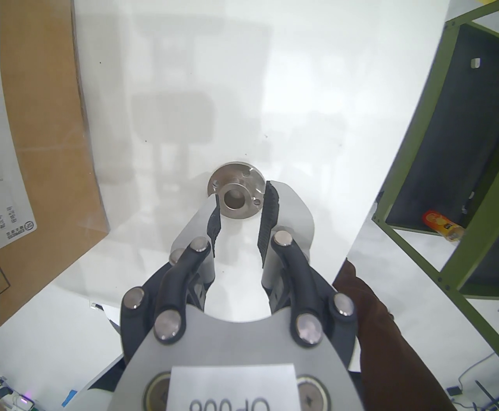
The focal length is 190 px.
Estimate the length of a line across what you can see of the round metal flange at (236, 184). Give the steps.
Real size ≈ 5.2 cm
Edges: (232, 217), (239, 162)
Size in pixels = √((239 − 232)² + (217 − 162)²) = 55 px
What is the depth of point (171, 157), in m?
0.177
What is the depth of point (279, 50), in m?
0.131
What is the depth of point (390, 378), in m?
0.396
